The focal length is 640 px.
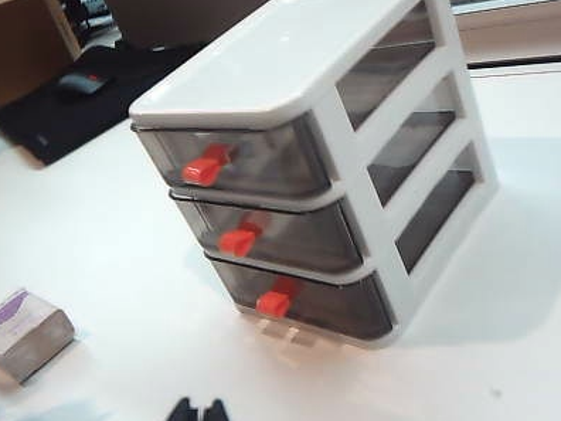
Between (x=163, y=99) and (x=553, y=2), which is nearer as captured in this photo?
(x=163, y=99)

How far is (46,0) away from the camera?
43.85 inches

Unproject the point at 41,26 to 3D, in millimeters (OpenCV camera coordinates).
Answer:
(-425, -328, 1124)

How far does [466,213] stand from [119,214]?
13.97 inches

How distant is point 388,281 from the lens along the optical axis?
0.36m

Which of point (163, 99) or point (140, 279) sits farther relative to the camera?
point (140, 279)

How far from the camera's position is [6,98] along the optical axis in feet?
3.78

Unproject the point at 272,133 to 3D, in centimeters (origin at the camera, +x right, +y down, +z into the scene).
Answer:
(-0.4, -3.7, 30.5)

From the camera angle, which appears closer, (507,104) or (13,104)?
(507,104)

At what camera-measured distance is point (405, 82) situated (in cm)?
36.1

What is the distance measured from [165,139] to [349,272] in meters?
0.12

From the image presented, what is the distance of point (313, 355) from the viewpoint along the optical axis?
38.7cm

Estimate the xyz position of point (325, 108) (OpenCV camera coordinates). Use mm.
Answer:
(21, -49, 308)

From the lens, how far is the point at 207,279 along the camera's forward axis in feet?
1.60

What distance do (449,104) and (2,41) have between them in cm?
94.5

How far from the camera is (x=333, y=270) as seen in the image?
0.35 metres

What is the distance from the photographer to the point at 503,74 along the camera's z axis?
22.73 inches

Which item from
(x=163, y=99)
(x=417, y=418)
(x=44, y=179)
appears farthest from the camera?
(x=44, y=179)

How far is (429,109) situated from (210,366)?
210mm

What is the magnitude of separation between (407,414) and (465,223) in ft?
0.47

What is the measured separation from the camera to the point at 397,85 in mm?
360

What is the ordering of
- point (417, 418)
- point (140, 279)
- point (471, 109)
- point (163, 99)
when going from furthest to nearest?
1. point (140, 279)
2. point (471, 109)
3. point (163, 99)
4. point (417, 418)

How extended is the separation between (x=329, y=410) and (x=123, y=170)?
0.46m
